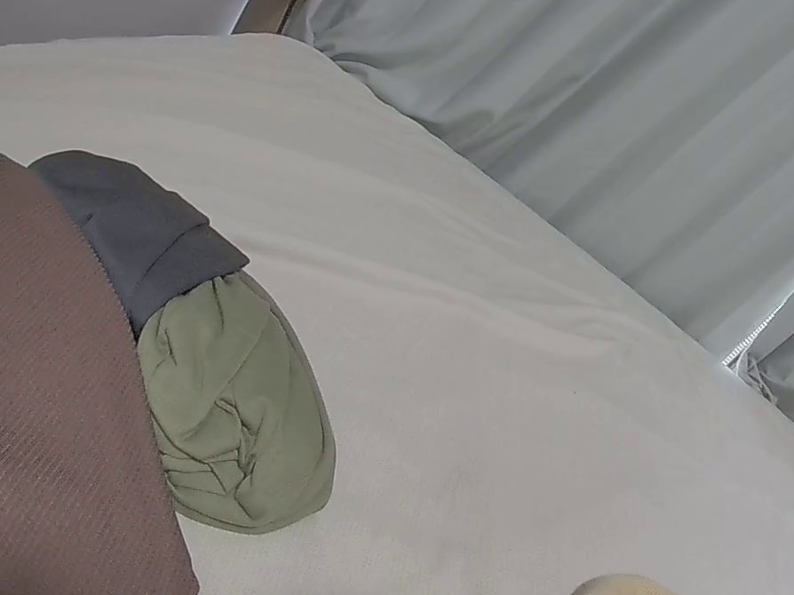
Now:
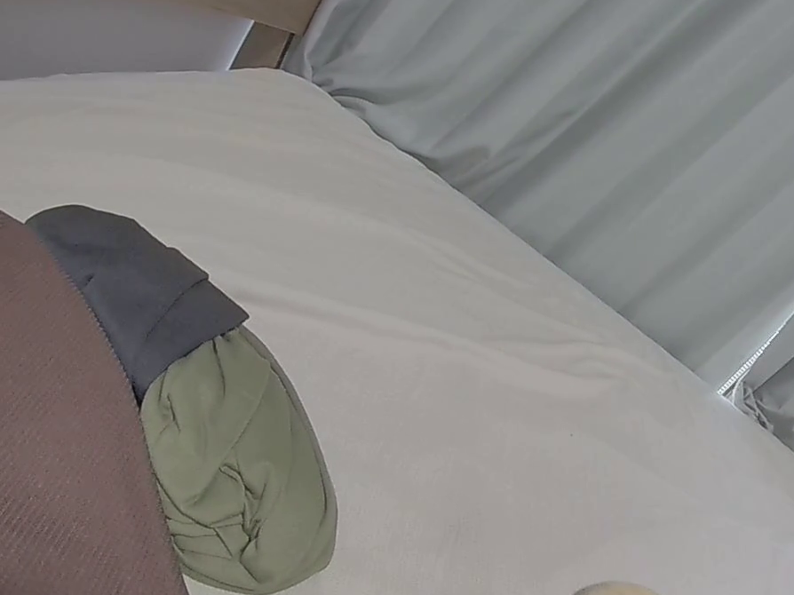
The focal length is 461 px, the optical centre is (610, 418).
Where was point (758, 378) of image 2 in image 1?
[763, 350]
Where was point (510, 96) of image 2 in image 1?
[514, 60]
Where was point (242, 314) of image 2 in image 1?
[242, 259]
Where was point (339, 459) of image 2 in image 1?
[339, 404]
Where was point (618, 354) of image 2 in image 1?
[622, 320]
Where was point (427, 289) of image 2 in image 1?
[430, 247]
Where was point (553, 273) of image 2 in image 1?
[557, 238]
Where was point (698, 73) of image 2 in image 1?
[706, 39]
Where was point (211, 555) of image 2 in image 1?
[205, 491]
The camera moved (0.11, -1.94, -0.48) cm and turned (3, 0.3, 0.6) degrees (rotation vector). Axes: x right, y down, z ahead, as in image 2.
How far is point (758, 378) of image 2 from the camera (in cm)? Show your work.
Match in image 1: (763, 350)
Lens distortion: small
With the camera's turn undone = (763, 350) rotated by (-3, -0.3, -0.6) degrees = (759, 373)
Disparity in y = 373 - 378 = -5 px, too small to triangulate
Depth by eye ≈ 138.8 cm
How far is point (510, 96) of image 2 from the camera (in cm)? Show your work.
Match in image 1: (514, 60)
Lens distortion: too large to triangulate
Depth by eye ≈ 86.2 cm
